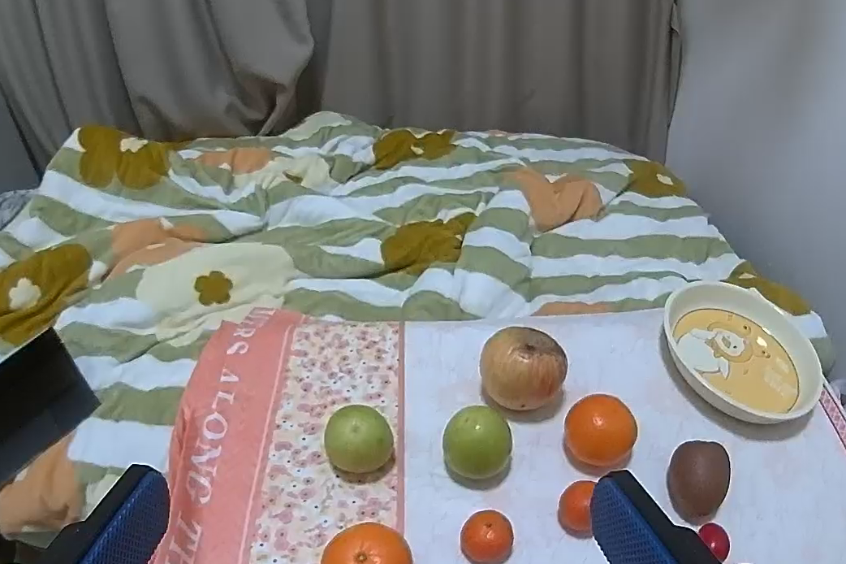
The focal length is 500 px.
- Is the green fruit at [477, 434] more than 20 mm wide, edge to edge? (yes/no)
- Yes.
- Guess how far the kiwi is from the lens. Report lengths in mm.
- Roughly 317 mm.
